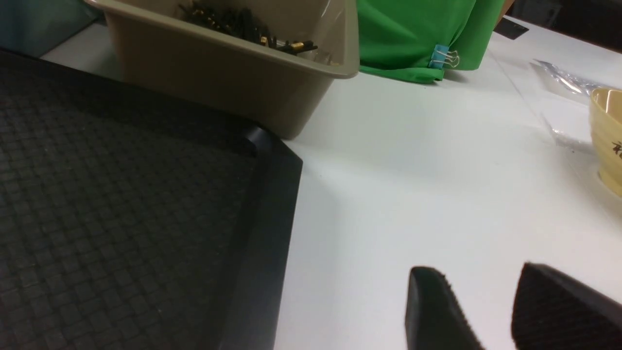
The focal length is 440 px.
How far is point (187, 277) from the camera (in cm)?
27.4
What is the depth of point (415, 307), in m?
0.094
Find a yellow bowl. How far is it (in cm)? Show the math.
Location: (605, 103)
Endpoints: (605, 88), (605, 184)
Size in the image = 184 - 88 = 96 px
Real size ~ 12.7 cm
Distance from the camera = focal length * real size / size in the image = 440 * 12.7 / 96 = 58.2 cm
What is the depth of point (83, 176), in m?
0.315
